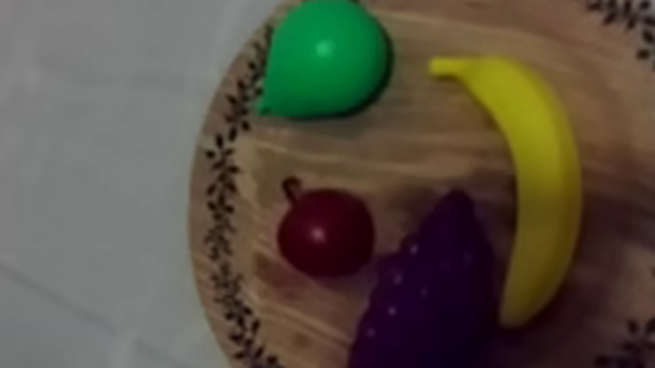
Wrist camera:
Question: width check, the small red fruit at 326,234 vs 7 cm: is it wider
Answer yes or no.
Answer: no

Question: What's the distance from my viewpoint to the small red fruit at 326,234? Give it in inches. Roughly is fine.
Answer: 14 in

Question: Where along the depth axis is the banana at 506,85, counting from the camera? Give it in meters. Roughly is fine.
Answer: 0.35 m

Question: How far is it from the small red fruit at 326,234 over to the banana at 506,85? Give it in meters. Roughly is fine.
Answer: 0.12 m

